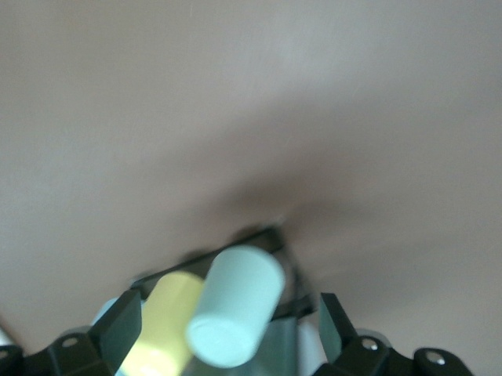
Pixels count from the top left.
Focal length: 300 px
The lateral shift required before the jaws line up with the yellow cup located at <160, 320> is 0.07 m left.
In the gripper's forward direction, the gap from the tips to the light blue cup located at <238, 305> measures 0.08 m.
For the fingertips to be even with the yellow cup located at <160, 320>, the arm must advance 0.10 m.
